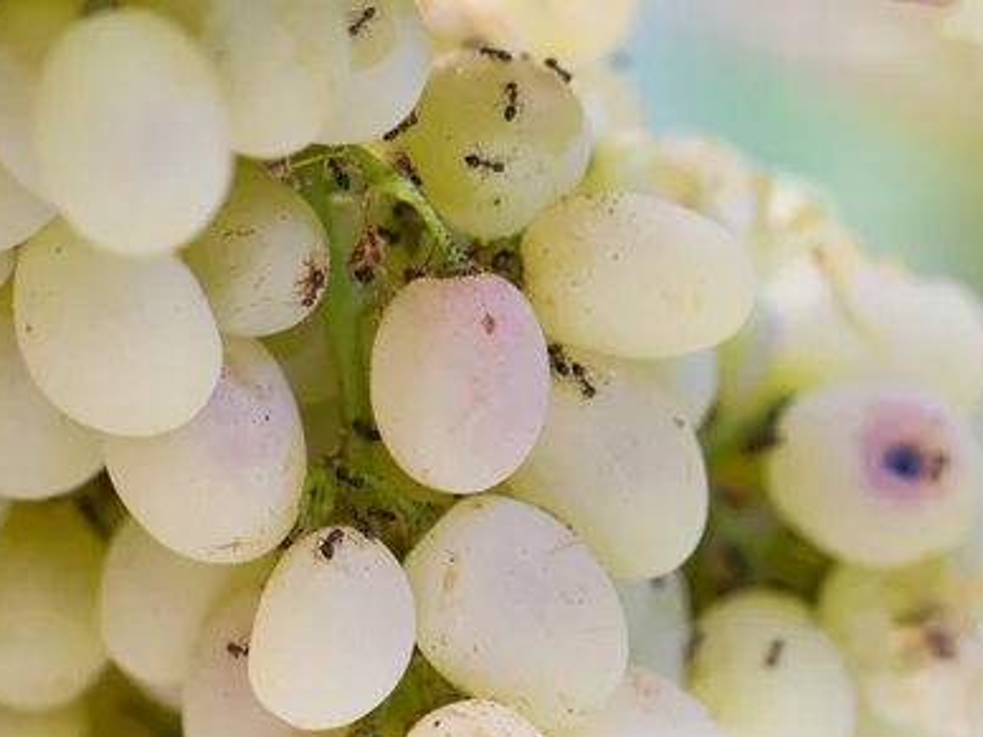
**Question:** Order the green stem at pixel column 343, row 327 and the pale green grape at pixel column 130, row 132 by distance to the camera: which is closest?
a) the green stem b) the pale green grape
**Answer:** b

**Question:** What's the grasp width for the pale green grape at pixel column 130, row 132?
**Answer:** 1.5 centimetres

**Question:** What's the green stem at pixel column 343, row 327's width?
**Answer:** 0.3 centimetres

